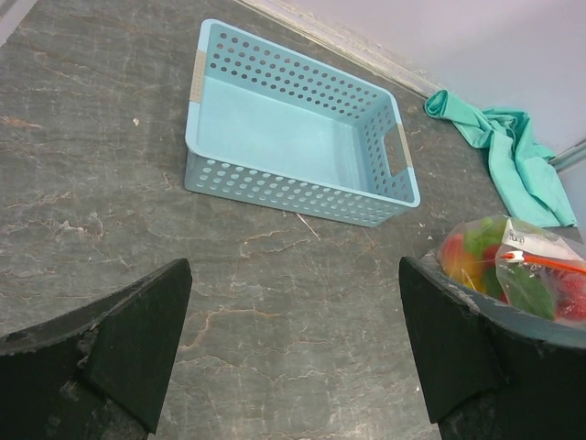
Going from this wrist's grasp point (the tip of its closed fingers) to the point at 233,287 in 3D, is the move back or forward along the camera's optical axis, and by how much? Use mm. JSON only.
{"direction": "forward", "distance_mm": 234}

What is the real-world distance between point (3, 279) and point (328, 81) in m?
0.443

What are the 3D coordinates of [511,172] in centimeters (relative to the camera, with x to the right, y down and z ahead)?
(47.2, -10.3, 78.6)

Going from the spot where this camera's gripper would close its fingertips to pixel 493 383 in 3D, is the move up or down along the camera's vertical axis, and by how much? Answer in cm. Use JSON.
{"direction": "down", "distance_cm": 1.7}

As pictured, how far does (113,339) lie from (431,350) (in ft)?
0.299

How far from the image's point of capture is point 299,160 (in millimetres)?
509

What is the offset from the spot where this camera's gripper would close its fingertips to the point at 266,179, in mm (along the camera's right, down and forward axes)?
(-31, -62, 233)

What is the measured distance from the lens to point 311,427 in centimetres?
35.5

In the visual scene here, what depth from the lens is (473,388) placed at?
86 millimetres

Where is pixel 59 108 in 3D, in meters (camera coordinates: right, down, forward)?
(-0.259, -0.120, 0.383)

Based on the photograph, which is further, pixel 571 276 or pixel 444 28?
pixel 444 28

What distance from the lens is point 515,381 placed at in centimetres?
6.9

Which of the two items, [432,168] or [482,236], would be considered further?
[432,168]

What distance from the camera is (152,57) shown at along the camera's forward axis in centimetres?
47.4

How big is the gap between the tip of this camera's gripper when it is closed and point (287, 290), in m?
0.269

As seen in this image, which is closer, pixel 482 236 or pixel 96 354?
pixel 96 354

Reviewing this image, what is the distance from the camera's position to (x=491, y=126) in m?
0.808

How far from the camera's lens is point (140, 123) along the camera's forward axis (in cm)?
42.0

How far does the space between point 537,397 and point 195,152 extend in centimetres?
32.2

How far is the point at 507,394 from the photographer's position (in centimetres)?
7.2

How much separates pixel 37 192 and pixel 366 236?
0.386 meters

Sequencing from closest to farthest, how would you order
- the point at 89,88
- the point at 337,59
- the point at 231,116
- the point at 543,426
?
the point at 543,426 → the point at 89,88 → the point at 231,116 → the point at 337,59

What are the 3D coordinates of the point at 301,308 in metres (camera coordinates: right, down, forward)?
(0.003, 0.101, 0.408)

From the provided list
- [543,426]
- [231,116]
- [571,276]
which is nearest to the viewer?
[543,426]

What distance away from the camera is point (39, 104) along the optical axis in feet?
1.231

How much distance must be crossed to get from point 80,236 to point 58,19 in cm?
29.2

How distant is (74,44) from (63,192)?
0.206 metres
